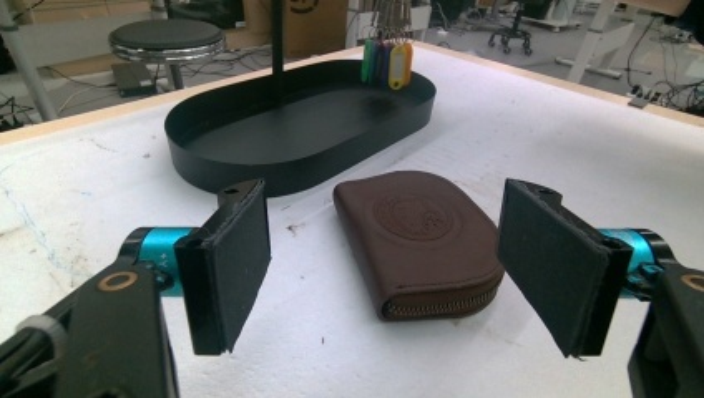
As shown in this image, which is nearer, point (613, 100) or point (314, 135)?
point (314, 135)

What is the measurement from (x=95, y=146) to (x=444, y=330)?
32.0cm

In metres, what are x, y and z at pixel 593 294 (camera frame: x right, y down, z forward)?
(0.048, 0.019, 0.071)

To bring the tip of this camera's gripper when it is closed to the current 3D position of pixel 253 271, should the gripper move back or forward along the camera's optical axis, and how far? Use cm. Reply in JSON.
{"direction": "back", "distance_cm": 1.7}

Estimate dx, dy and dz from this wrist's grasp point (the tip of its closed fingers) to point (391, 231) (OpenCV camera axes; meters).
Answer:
(0.013, 0.011, 0.098)

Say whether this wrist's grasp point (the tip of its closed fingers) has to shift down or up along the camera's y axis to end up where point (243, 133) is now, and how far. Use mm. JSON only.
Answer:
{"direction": "up", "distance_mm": 71}

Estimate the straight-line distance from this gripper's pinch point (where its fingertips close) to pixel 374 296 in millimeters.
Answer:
88

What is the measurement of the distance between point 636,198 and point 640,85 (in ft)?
9.646

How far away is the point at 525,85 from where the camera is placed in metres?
0.524

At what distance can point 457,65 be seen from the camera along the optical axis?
581 mm

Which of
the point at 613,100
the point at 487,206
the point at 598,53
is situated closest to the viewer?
the point at 487,206

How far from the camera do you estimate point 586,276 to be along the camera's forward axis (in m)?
0.072

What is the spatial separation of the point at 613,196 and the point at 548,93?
251mm

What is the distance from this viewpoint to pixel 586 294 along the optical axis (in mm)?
72

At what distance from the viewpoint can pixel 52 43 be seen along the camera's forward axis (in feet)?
4.504

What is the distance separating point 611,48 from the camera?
8.159 feet

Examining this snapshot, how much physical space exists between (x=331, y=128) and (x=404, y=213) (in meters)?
0.171

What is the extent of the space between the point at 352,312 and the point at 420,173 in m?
0.117

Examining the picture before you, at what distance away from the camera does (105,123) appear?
347 millimetres

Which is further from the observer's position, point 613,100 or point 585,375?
point 613,100

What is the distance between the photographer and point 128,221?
241mm

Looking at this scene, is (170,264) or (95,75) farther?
(95,75)

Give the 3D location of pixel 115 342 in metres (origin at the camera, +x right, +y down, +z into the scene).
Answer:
(-0.034, 0.021, 0.052)

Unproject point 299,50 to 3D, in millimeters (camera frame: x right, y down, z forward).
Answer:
(-366, -1037, 2507)

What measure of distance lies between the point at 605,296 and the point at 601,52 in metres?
3.001

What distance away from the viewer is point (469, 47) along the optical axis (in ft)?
10.135

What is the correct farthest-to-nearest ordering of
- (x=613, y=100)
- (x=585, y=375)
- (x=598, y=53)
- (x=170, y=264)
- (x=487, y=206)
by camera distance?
1. (x=598, y=53)
2. (x=613, y=100)
3. (x=487, y=206)
4. (x=585, y=375)
5. (x=170, y=264)
